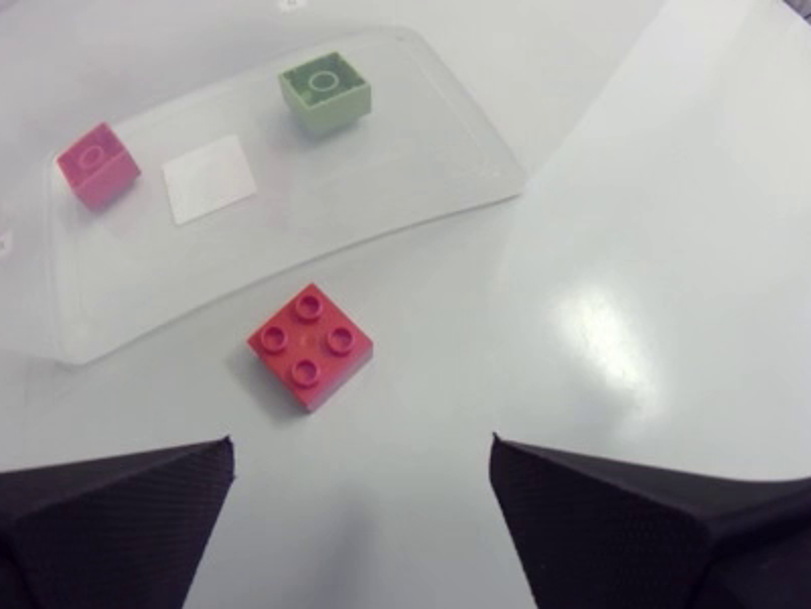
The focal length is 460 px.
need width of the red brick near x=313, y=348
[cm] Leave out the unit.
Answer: 3.2
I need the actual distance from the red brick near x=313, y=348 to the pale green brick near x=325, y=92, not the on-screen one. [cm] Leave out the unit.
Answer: 11.8
